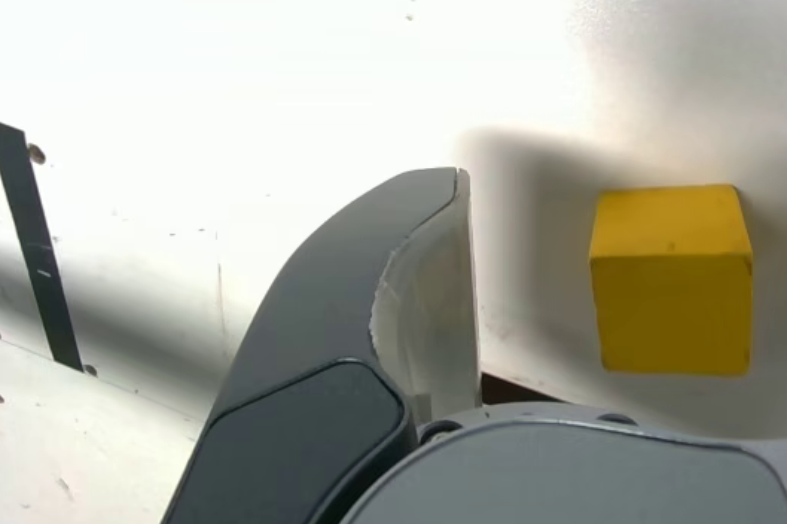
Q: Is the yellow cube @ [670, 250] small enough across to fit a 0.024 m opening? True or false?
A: false
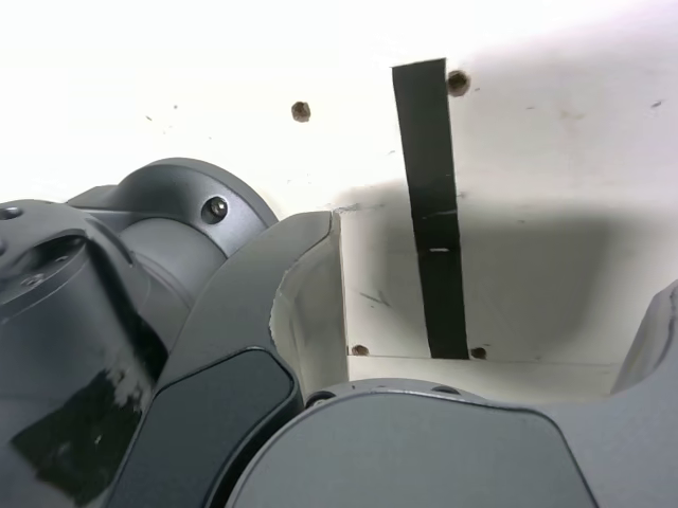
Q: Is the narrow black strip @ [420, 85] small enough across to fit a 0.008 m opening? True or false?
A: false
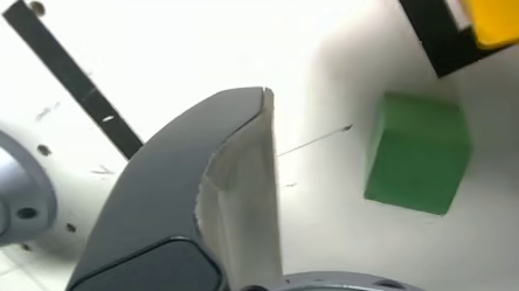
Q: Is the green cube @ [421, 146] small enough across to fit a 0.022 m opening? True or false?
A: false
